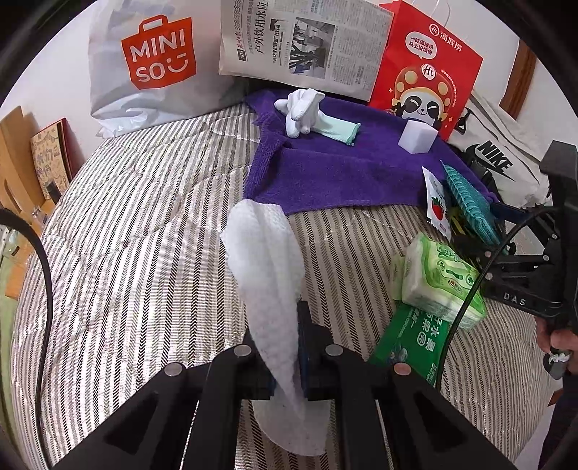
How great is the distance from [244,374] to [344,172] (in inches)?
6.11

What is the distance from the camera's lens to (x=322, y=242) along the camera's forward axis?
0.16 metres

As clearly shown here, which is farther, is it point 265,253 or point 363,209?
point 363,209

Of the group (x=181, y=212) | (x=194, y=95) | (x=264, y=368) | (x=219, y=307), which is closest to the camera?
(x=264, y=368)

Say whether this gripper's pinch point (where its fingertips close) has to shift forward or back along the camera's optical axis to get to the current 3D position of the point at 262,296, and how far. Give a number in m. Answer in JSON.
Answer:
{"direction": "back", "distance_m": 0.038}

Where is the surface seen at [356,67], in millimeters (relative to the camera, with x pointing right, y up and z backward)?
(115, 296, -254)

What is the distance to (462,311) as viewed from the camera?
0.368 ft

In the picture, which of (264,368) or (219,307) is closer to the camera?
(264,368)

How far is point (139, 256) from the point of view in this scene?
13.1 cm

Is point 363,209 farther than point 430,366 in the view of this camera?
Yes

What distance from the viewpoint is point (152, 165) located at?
7.47 inches

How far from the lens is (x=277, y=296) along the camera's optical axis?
0.10 m

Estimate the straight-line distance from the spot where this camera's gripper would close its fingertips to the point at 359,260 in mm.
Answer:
66

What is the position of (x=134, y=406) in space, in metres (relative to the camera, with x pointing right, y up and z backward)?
(-0.045, -0.047, -0.042)

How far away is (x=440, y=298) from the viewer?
0.12 meters

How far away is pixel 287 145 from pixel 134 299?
0.16m

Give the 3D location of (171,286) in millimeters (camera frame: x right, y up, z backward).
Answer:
(-70, -22, -123)

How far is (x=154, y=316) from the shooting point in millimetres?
110

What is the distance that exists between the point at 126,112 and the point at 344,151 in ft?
0.99

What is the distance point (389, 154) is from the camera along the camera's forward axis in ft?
0.86

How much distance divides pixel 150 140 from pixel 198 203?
15.3 cm

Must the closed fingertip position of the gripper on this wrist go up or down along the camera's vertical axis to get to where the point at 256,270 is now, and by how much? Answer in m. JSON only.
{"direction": "up", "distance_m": 0.026}

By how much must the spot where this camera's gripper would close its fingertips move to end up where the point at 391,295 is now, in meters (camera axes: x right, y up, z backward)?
(0.075, 0.003, -0.012)

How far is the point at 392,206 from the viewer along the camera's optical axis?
199 mm

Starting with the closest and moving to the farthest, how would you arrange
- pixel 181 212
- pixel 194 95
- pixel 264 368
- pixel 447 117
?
pixel 264 368 → pixel 181 212 → pixel 194 95 → pixel 447 117

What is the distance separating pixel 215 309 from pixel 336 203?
12.4 centimetres

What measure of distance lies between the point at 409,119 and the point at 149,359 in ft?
1.61
